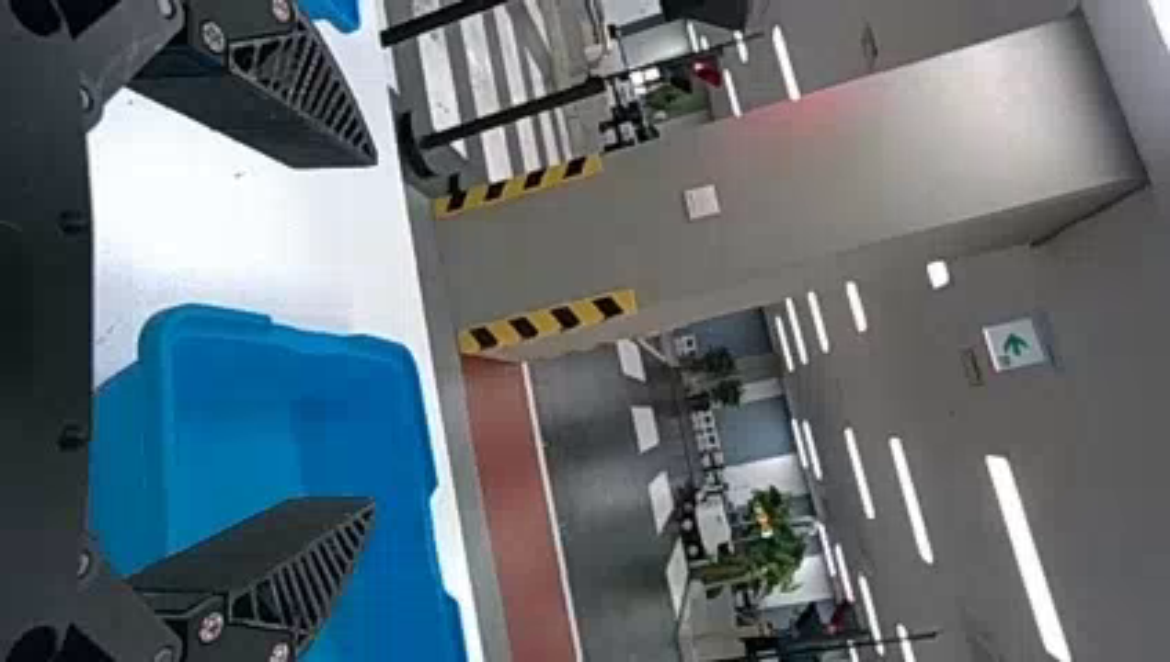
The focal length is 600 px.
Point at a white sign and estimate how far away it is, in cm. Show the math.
Location: (1016, 343)
Opposite edges: (990, 351), (1041, 339)
Span in the image = √((1041 - 990)² + (351 - 339)²) = 52 px
Real span ≈ 24.9 cm
Depth = focal length · real span / span in the image = 600 · 24.9 / 52 = 287.3 cm
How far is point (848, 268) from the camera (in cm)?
266.9
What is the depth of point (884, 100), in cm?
236.9
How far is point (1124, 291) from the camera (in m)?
2.37
